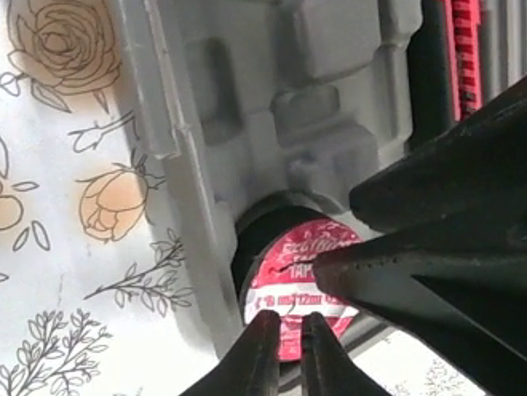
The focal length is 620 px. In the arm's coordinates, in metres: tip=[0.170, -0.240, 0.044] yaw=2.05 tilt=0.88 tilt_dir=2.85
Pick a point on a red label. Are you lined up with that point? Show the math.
Red label: at (283, 286)
Where the gripper would land, going straight down: (246, 304)
Gap right in the picture: about 0.011 m
Gap up in the picture: about 0.003 m
Picture right, in the arm's axes = (cos(yaw), sin(yaw)) = (cos(2.05), sin(2.05)) = (-0.461, 0.887)
Picture up, in the arm's axes = (-sin(yaw), cos(yaw)) = (-0.887, -0.461)
Move = gap right * picture right + gap up * picture up = 0.011 * (-0.461, 0.887) + 0.003 * (-0.887, -0.461) = (-0.008, 0.008) m
Target = tip + move = (0.170, -0.240) + (-0.008, 0.008) = (0.162, -0.232) m
Distance to move = sqrt((-0.008)^2 + 0.008^2) = 0.011 m
Lined up (within 0.02 m)? 0.011 < 0.02, so yes
